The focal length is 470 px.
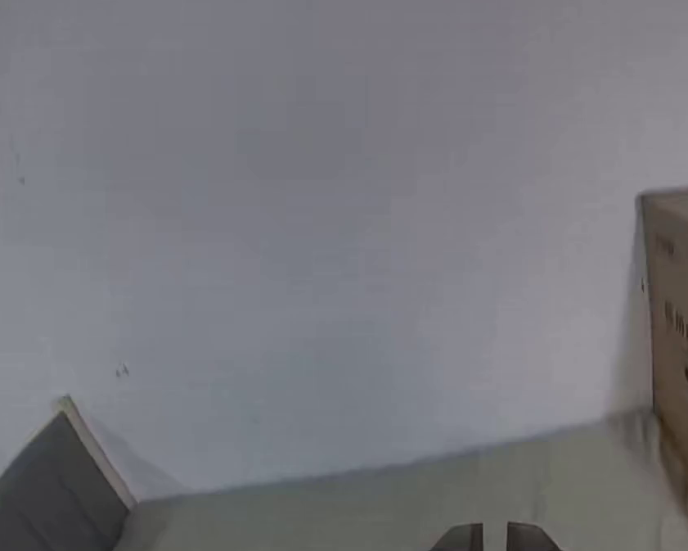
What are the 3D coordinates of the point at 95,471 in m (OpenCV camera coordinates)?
(-0.767, 0.516, 1.195)

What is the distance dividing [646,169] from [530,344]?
0.43 m

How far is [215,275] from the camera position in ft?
3.27

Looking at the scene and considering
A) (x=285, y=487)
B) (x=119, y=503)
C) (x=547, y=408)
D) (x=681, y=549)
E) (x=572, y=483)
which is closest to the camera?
(x=681, y=549)

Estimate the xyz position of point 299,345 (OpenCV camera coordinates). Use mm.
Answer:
(-100, 148, 1008)

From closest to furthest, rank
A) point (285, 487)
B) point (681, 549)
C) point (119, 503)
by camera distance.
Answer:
point (681, 549) → point (285, 487) → point (119, 503)

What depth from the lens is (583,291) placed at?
2.744ft

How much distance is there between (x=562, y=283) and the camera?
33.15 inches

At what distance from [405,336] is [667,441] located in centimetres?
60.4

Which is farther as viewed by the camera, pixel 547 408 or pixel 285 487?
pixel 285 487

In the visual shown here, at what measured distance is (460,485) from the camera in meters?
0.89

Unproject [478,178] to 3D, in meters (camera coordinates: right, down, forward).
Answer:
(0.237, -0.182, 0.819)

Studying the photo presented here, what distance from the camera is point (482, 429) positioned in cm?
97.8

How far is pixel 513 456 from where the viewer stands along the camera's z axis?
35.91 inches

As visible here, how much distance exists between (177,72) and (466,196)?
2.081ft

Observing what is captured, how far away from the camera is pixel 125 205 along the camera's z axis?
996 mm

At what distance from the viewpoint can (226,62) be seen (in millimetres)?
853

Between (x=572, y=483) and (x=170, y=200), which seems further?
(x=170, y=200)

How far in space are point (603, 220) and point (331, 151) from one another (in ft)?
1.75

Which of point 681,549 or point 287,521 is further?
point 287,521

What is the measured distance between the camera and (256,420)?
109.8 cm

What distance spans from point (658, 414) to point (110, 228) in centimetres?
131.9

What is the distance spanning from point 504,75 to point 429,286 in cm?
42.3
